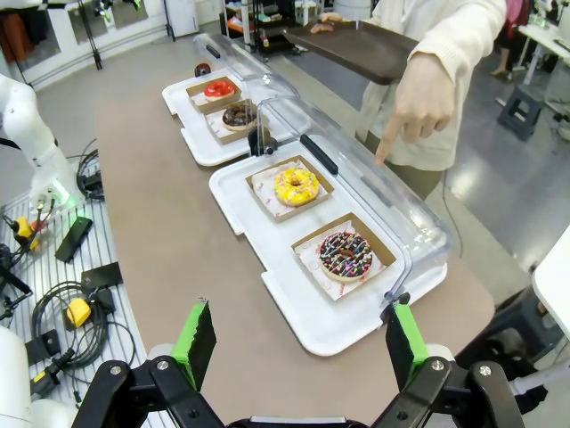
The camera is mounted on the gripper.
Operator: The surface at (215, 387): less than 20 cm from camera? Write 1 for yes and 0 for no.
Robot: 0
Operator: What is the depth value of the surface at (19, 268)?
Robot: 74.3 cm.
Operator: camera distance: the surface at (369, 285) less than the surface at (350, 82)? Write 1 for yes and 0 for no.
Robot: 1
